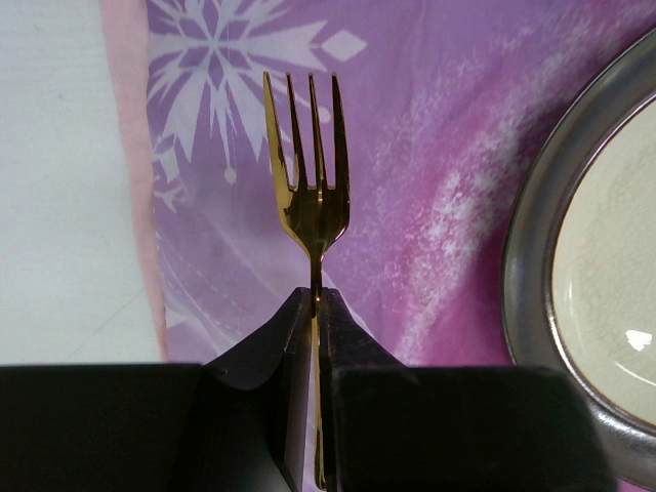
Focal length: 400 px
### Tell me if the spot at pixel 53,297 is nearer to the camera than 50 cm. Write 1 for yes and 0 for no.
1

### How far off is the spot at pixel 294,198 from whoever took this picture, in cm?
13.6 cm

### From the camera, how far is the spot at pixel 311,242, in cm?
13.5 cm

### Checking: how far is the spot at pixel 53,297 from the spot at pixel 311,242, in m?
0.182 m

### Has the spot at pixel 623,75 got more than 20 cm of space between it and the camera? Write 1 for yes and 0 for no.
0

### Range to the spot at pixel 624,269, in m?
0.175 m

